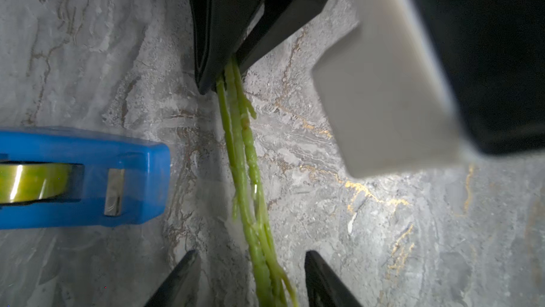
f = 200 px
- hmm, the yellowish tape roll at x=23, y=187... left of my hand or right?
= left
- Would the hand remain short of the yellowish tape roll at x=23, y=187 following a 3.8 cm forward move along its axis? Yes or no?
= No.
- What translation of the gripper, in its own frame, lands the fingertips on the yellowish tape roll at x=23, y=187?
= Left 11.8 cm, up 2.0 cm, forward 1.7 cm.
